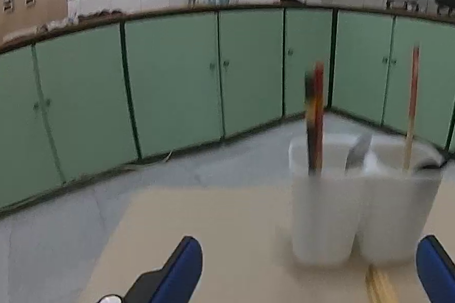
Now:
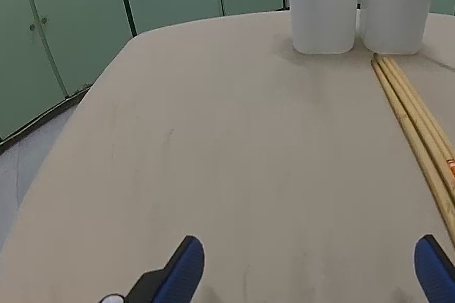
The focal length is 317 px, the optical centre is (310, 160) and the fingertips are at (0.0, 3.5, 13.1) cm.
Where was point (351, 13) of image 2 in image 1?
[350, 235]
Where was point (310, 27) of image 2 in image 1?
[309, 246]
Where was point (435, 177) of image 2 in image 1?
out of view
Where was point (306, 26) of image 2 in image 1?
[306, 245]
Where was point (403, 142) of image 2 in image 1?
out of view
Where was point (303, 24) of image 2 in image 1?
[303, 242]
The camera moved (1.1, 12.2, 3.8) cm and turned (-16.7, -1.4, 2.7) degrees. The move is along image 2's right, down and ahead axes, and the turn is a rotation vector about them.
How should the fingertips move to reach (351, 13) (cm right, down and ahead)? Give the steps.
Same point in image 1: (350, 235)
Lens distortion: too large to triangulate
Estimated depth ≈ 28.1 cm
Right of the camera ≈ 3.9 cm
Down from the camera ≈ -14.2 cm
Offset = (right, down, depth) − fingertips = (3.9, -14.2, 28.1) − (0.0, 3.5, 13.1) = (3.9, -17.7, 15.0) cm
Between the fingers? no
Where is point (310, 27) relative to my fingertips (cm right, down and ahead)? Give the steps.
Same point in image 1: (309, 246)
Lens distortion: too large to triangulate
Estimated depth ≈ 28.8 cm
Right of the camera ≈ 0.0 cm
Down from the camera ≈ -12.8 cm
Offset = (right, down, depth) − fingertips = (0.0, -12.8, 28.8) − (0.0, 3.5, 13.1) = (0.0, -16.3, 15.7) cm
Between the fingers? no
